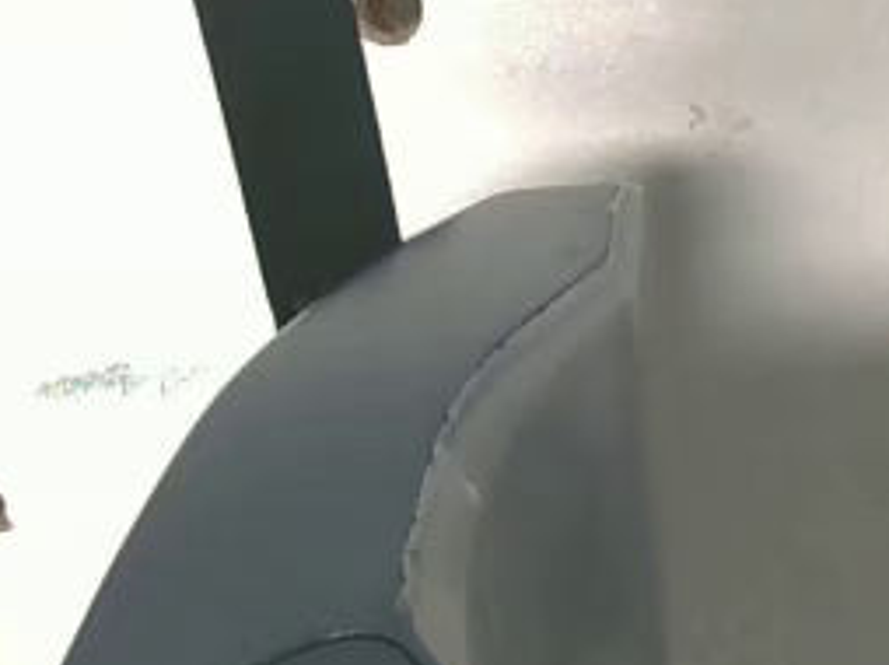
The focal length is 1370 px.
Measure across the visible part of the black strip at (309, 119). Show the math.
Actual size: about 2.0 cm
Opposite edges: (228, 136), (372, 107)
Apparent size = sqrt((372 - 228)^2 + (136 - 107)^2) = 147 px
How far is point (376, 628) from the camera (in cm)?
7.6
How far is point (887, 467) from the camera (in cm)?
18.9
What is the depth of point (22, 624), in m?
0.212
